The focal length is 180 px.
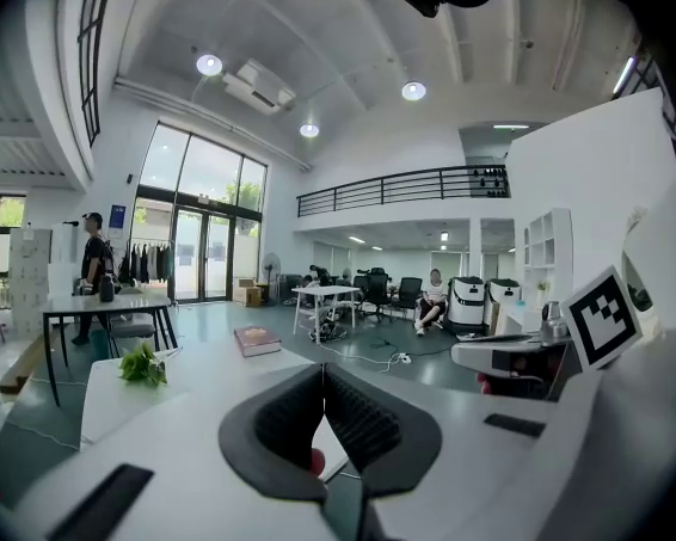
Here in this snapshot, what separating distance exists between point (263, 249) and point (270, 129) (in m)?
3.786

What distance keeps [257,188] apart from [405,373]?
5.909 m

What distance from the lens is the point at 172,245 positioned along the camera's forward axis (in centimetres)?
313.0

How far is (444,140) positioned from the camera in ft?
12.422

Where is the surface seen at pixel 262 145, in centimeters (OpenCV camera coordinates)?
(-216.1, -372.9, 443.7)

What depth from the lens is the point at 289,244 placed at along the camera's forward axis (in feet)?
19.434

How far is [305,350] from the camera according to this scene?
2.256 m

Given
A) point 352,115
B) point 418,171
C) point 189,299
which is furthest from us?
point 352,115

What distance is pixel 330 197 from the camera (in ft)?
18.113

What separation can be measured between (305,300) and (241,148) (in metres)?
4.774

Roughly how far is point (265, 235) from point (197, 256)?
202.4cm

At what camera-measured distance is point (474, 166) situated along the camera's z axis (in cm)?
352.6

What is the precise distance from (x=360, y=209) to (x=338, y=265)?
3.532 metres

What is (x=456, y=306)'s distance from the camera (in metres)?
2.999

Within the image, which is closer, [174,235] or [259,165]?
[174,235]

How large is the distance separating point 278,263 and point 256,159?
338.5 cm

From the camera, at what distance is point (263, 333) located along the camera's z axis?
28.74 inches

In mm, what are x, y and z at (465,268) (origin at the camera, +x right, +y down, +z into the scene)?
(5366, -108, 6905)

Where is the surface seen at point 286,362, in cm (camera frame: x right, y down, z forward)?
(-18.6, 33.9, 60.2)

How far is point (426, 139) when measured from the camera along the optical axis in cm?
400.2

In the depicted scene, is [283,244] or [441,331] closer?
[441,331]

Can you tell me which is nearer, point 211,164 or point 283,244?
point 211,164

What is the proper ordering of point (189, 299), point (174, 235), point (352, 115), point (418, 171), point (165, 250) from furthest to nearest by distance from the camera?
point (352, 115) > point (418, 171) > point (189, 299) > point (174, 235) > point (165, 250)
